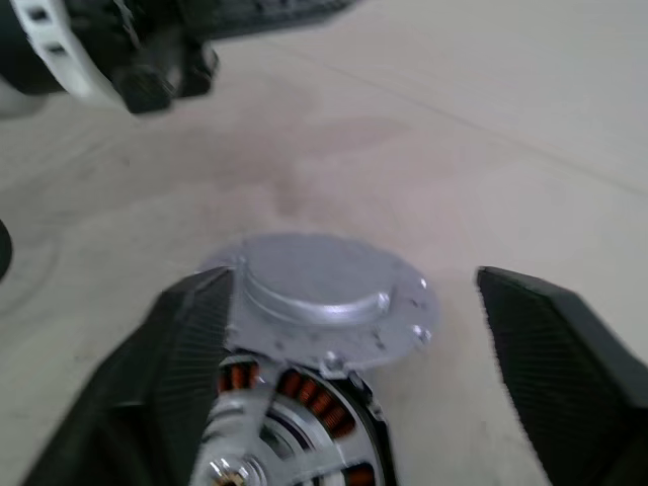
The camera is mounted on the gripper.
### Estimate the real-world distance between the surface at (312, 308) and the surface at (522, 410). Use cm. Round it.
6 centimeters

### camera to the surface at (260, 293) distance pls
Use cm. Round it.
12 centimeters

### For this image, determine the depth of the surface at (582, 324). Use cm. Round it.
7 centimeters

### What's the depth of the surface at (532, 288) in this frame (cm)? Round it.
8 centimeters

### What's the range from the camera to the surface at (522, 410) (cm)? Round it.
8 centimeters

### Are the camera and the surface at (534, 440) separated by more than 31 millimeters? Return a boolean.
True

